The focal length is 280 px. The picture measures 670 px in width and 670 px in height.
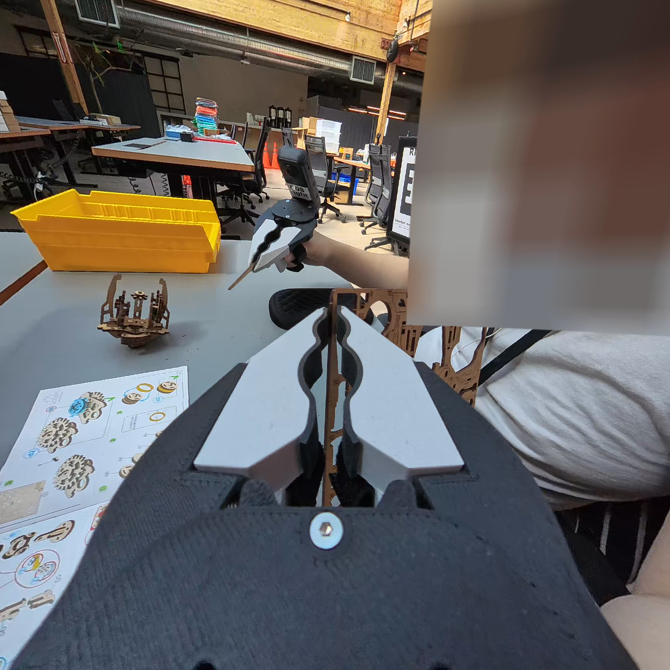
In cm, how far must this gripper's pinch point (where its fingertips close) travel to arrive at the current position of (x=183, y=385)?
26.7

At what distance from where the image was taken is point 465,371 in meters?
0.21

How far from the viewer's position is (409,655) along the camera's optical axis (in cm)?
3.8

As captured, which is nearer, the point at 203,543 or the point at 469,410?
the point at 203,543

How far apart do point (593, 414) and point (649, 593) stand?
0.14 meters

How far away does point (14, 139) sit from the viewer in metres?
2.45

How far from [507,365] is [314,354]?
35.2 cm

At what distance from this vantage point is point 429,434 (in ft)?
0.23

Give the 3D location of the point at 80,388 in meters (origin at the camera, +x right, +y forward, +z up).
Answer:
(-0.284, 0.313, -0.059)

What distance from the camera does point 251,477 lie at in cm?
6.4

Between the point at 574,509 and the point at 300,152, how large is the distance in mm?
664

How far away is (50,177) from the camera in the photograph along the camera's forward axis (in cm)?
295.3

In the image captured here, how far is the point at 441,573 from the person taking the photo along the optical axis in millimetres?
45

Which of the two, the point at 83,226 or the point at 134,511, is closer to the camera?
the point at 134,511

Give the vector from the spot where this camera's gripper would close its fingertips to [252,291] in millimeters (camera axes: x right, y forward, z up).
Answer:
(-161, 397, 71)

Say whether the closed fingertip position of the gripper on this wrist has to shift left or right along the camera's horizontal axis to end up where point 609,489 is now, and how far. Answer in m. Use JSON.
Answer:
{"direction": "right", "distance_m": 0.309}

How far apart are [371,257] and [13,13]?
8511 millimetres

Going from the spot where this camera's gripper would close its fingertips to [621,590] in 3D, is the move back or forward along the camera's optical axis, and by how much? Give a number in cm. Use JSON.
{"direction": "forward", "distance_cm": 16.0}

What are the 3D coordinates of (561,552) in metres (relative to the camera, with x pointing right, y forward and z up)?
(0.041, 0.051, -0.039)

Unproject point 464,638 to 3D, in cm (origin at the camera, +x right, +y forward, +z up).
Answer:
(1.8, 3.9, -4.2)

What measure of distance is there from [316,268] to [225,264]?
20.7cm

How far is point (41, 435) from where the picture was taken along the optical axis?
0.865ft

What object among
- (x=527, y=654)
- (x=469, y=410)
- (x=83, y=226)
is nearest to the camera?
(x=527, y=654)

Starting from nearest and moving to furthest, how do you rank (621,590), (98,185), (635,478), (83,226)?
(635,478) < (621,590) < (83,226) < (98,185)

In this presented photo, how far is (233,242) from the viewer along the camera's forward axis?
76.1 cm

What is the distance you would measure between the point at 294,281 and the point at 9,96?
25.611 feet
